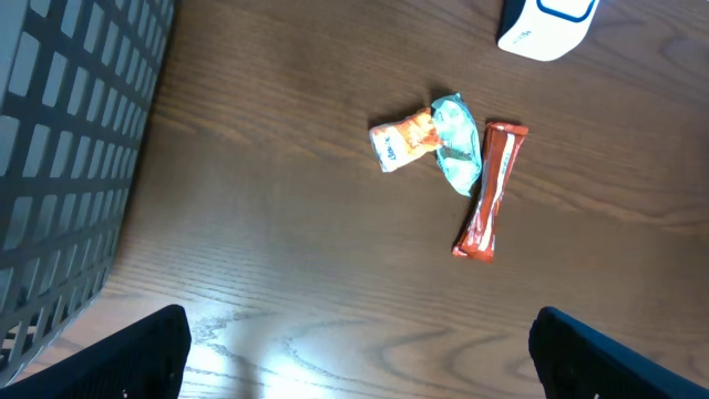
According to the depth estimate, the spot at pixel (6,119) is 146 mm from the camera.
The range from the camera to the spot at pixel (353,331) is 432 mm.
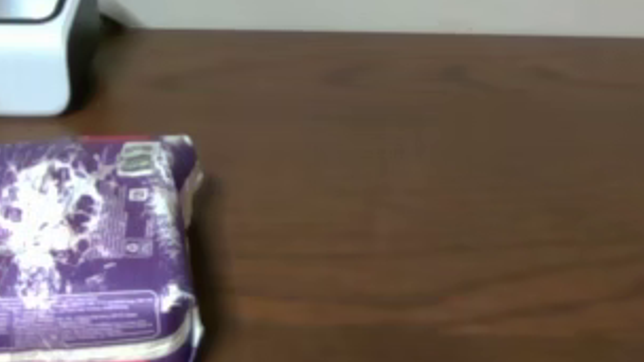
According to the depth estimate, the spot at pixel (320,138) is 453 mm from the camera.
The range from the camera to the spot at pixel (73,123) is 464 mm.
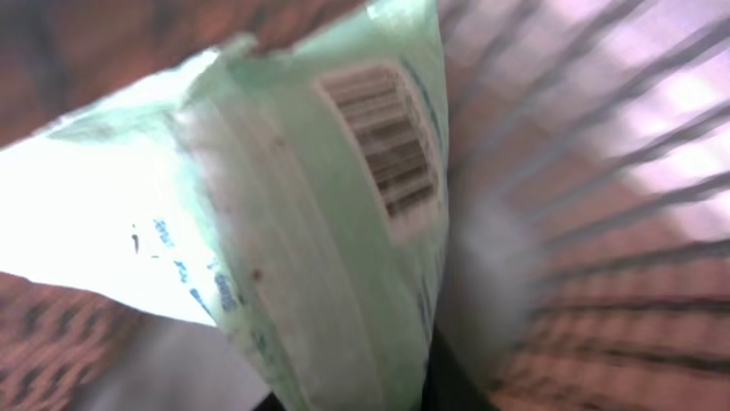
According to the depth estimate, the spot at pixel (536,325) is 296 mm from the camera.
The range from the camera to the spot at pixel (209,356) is 261 mm.
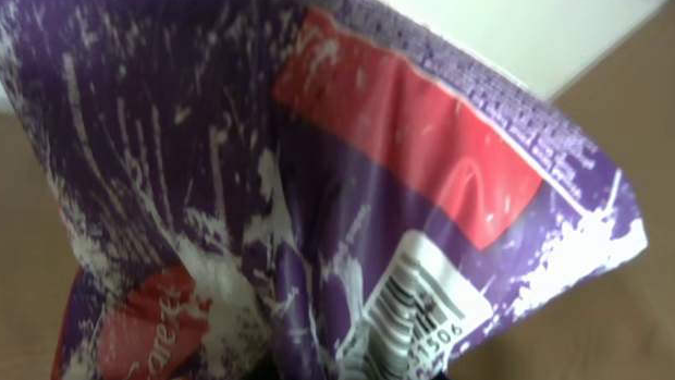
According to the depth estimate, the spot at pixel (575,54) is 724 mm from the camera.
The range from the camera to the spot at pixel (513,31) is 579 mm.
